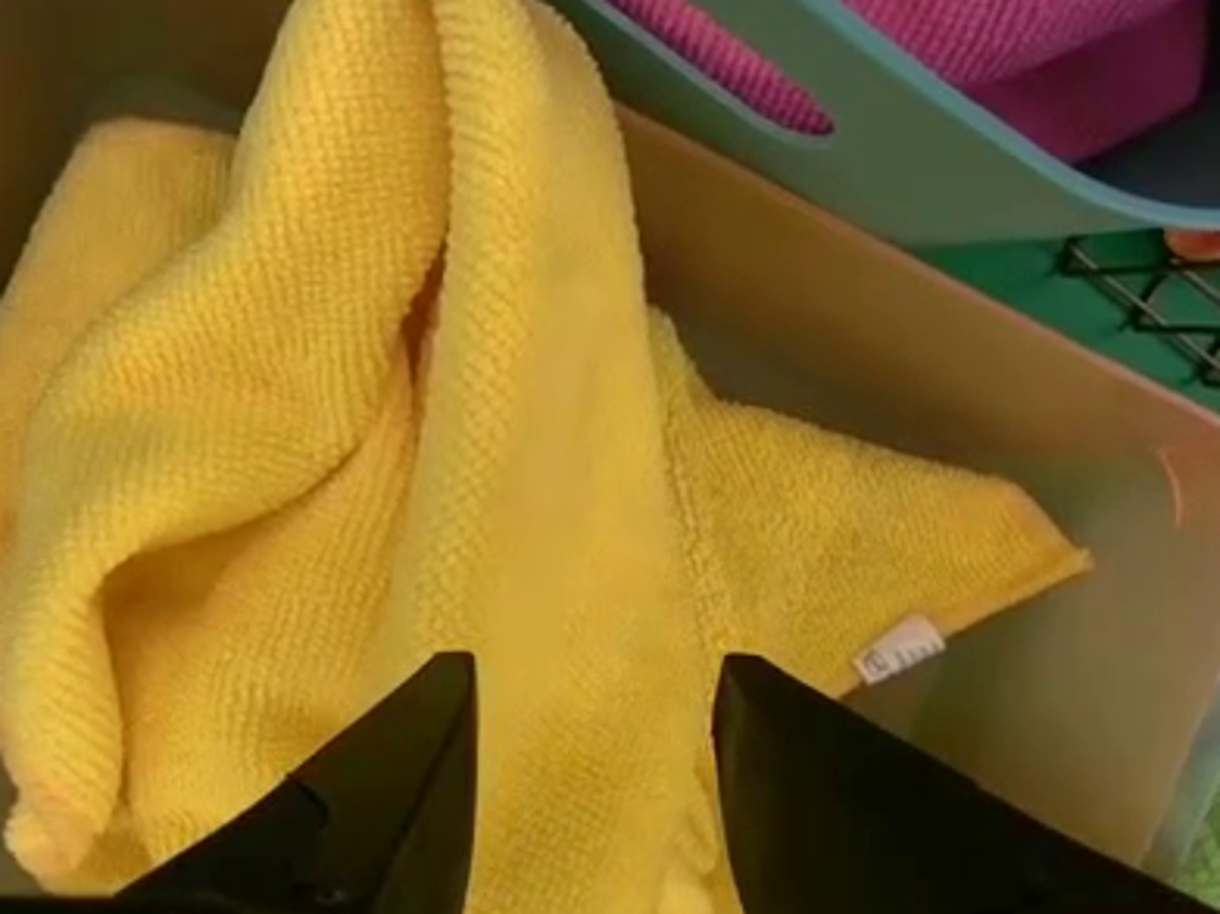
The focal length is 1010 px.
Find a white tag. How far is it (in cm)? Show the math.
Position in the image: (912, 644)
Edge pixels: (858, 669), (933, 631)
Size in the image = sqrt((933 - 858)^2 + (669 - 631)^2) = 84 px
Physical size ≈ 1.9 cm
Depth = focal length * physical size / size in the image = 1010 * 1.9 / 84 = 22.8 cm
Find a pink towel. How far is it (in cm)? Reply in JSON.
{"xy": [1065, 35], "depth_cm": 14.7}
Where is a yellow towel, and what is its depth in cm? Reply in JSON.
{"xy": [335, 441], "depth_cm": 15.7}
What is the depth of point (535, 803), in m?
0.153
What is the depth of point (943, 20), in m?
0.142
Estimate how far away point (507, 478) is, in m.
0.144
